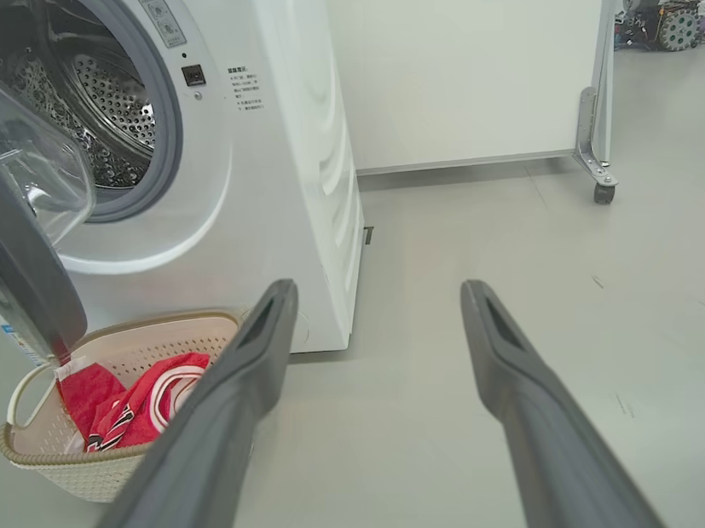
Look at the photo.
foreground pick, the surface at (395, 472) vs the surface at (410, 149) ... the surface at (395, 472)
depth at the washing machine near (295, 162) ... 0.502 m
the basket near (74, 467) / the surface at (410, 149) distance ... 0.961 m
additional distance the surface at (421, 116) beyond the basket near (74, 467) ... 0.597 m
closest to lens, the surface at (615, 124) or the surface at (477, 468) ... the surface at (477, 468)
